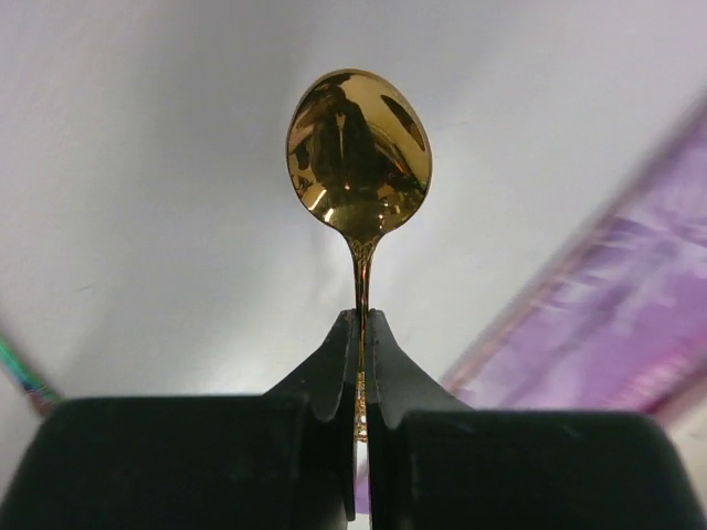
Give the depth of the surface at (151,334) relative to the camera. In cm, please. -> Around 19.7 centimeters
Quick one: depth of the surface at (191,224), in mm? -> Around 174 millimeters
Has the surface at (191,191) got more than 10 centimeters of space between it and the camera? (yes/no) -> Yes
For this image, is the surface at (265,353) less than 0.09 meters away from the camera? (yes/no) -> No
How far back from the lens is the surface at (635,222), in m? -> Around 0.219 meters
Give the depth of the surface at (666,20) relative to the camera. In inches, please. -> Around 6.6 inches
